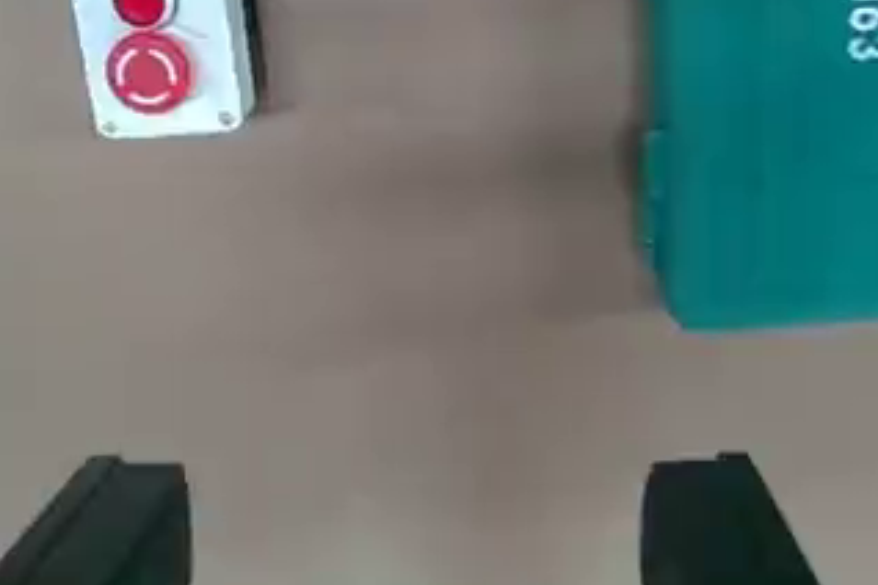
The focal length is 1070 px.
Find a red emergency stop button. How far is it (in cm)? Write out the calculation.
Location: (147, 67)
Endpoints: (106, 71), (191, 71)
Size in pixels = 191 − 106 = 85 px
Real size ≈ 3.8 cm
Depth = focal length × real size / size in pixels = 1070 × 3.8 / 85 = 47.8 cm
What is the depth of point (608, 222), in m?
0.603
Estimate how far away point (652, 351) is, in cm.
63.0
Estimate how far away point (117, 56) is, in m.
0.485
